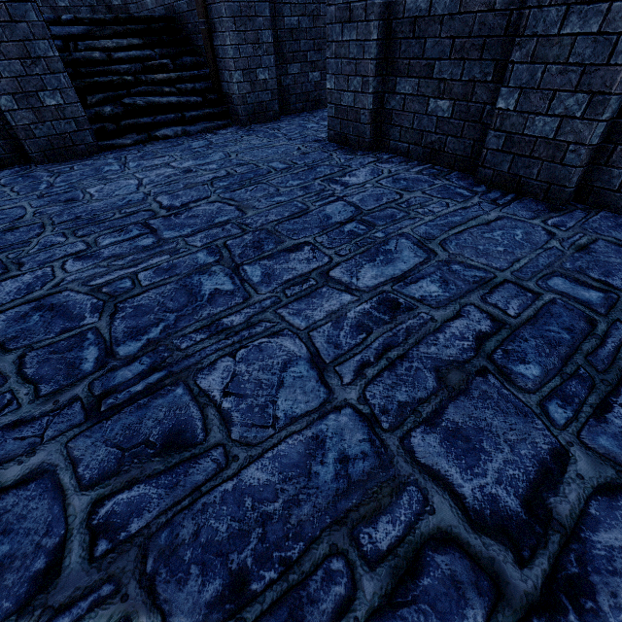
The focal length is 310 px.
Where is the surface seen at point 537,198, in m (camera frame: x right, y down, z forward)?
(2.38, -1.18, 3.27)

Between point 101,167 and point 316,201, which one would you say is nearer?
point 316,201

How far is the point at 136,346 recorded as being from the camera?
1.93 meters

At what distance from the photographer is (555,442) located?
1.39m

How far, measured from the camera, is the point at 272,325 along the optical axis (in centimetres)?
203

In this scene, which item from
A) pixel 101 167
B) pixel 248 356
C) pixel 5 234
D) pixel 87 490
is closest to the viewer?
pixel 87 490

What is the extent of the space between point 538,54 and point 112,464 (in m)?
4.41

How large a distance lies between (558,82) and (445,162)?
140cm

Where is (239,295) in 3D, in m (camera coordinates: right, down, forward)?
(-0.52, -0.11, 2.27)

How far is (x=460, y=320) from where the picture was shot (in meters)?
1.99

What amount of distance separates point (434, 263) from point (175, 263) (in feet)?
7.01

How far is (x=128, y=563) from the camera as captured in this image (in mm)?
1127

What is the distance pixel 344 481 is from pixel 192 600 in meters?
0.65

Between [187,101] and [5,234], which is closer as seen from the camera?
[5,234]

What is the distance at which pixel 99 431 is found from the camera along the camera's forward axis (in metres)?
1.52

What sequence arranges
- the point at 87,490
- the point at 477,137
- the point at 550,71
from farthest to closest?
the point at 477,137 → the point at 550,71 → the point at 87,490

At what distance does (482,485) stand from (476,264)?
170 cm

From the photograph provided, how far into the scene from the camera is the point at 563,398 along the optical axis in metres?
1.54

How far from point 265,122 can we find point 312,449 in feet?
23.6

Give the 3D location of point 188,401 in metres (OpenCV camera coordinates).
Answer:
(-0.64, 0.47, 1.62)

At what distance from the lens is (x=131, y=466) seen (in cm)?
138

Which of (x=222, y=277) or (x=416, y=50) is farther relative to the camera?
(x=416, y=50)

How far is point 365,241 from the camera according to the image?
2.78m
